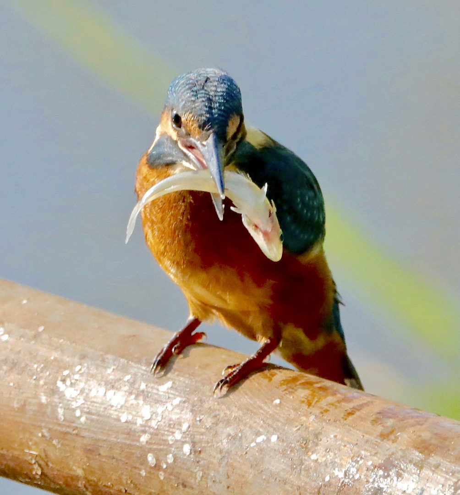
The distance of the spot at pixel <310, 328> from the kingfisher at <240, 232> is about 0.058 meters.
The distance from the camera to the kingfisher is 0.338 meters.
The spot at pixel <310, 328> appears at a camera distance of 0.377 meters.
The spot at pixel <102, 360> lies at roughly 0.310 meters from the camera.
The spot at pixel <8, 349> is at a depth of 0.319 meters.
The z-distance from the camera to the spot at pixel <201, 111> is 0.318 meters.
